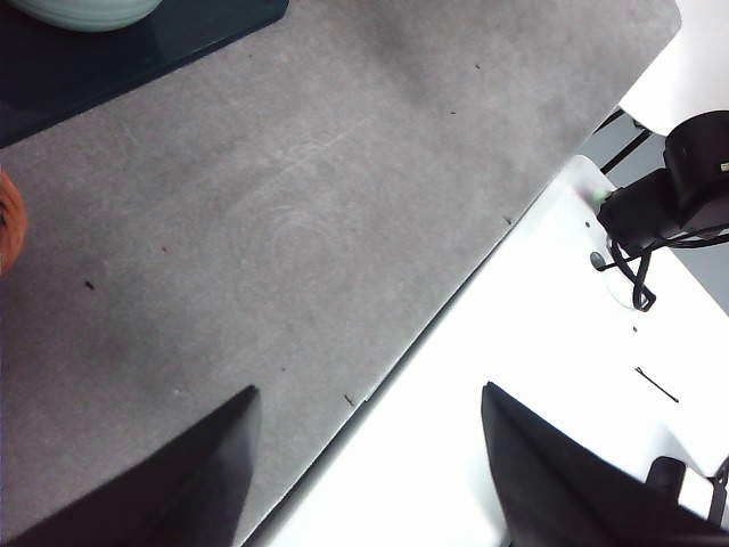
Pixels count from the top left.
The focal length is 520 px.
[request] Report the point-to-point distance between the point at column 349, row 305 and the point at column 313, row 223. (Unit: centimetres) Return JSON.
[reply] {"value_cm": 6.1}
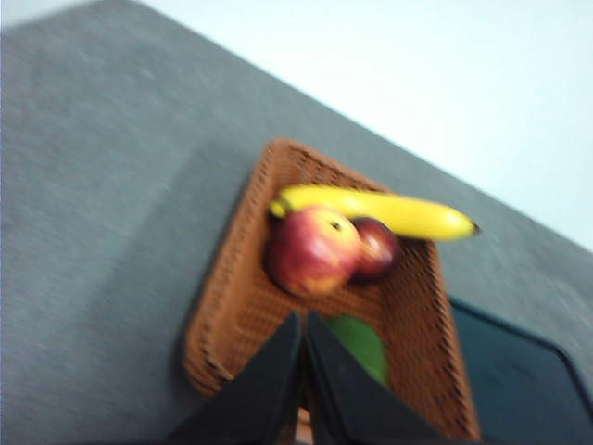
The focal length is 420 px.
[request] Report the point-to-point distance between the point at column 252, row 338 and the point at column 426, row 343. (Unit: centimetres) Return JSON.
[reply] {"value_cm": 14.1}
